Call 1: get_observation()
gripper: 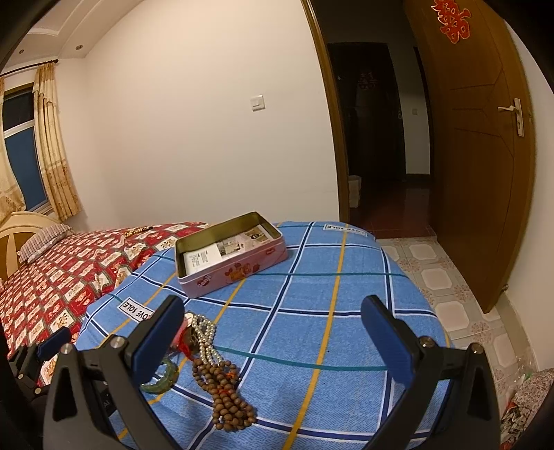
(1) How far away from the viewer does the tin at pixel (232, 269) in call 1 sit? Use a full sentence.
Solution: The tin at pixel (232, 269) in call 1 sits 347 mm from the camera.
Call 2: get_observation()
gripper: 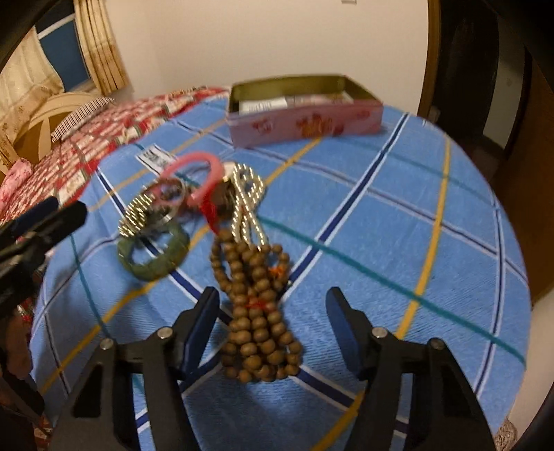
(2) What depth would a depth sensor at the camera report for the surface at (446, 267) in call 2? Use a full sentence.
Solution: In camera coordinates, the surface at (446, 267) in call 2 has a depth of 116 mm.
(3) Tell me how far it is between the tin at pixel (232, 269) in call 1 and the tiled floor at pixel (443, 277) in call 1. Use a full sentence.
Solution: The distance of the tin at pixel (232, 269) in call 1 from the tiled floor at pixel (443, 277) in call 1 is about 1274 mm.
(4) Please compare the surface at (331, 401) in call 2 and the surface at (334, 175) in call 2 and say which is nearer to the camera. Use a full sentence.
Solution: Between the surface at (331, 401) in call 2 and the surface at (334, 175) in call 2, the one that comes first in depth is the surface at (331, 401) in call 2.
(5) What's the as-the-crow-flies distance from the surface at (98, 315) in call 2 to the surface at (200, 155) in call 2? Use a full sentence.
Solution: Going straight from the surface at (98, 315) in call 2 to the surface at (200, 155) in call 2 covers 183 mm.
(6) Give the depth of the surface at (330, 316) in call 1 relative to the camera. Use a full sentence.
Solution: The camera is separated from the surface at (330, 316) in call 1 by 251 mm.
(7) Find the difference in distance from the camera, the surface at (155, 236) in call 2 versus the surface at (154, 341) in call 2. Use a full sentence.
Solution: The range offset of the surface at (155, 236) in call 2 beyond the surface at (154, 341) in call 2 is 102 mm.
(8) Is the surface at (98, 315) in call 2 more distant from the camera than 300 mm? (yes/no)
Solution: No.
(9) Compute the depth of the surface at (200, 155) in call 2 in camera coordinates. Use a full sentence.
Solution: The estimated depth of the surface at (200, 155) in call 2 from the camera is 204 mm.
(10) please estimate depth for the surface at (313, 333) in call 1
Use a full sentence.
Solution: Measured from the camera, the surface at (313, 333) in call 1 is 235 mm away.
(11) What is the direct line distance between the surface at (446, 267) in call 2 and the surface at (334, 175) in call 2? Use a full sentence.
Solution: The straight-line distance between the surface at (446, 267) in call 2 and the surface at (334, 175) in call 2 is 129 mm.
